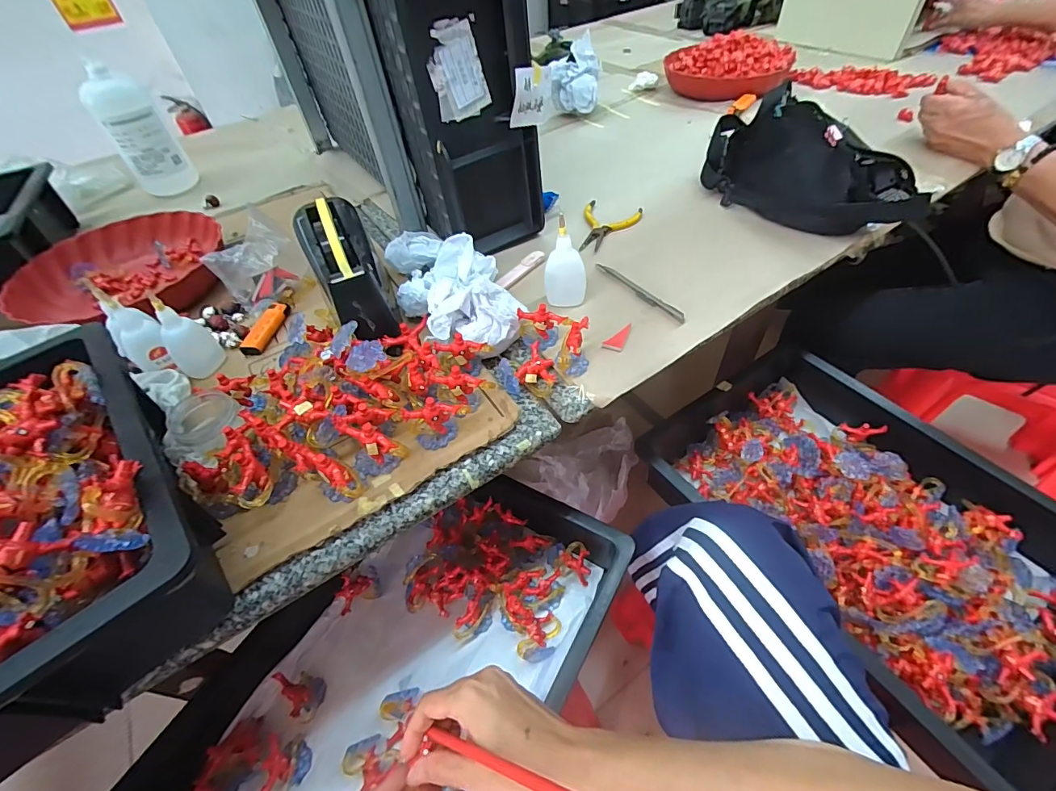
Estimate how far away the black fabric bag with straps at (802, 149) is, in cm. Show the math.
Edge pixels: (724, 114), (884, 223)
Actual span across the line of sight ~ 24.6 cm
Apparent span = sqrt((884 - 724)**2 + (223 - 114)**2) = 194 px
Focal length ~ 450 px
Distance from the camera = focal length * actual span / apparent span = 450 * 24.6 / 194 = 57.1 cm
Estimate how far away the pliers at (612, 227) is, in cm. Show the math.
Edge pixels: (583, 217), (642, 217)
Actual span across the line of sight ~ 7.9 cm
Apparent span = 642 - 583 = 59 px
Distance from the camera = focal length * actual span / apparent span = 450 * 7.9 / 59 = 60.3 cm
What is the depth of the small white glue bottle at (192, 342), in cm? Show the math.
Edge pixels: (150, 294), (214, 374)
Actual span across the line of sight ~ 10.8 cm
Apparent span = sqrt((214 - 150)**2 + (374 - 294)**2) = 102 px
Distance from the camera = focal length * actual span / apparent span = 450 * 10.8 / 102 = 47.6 cm
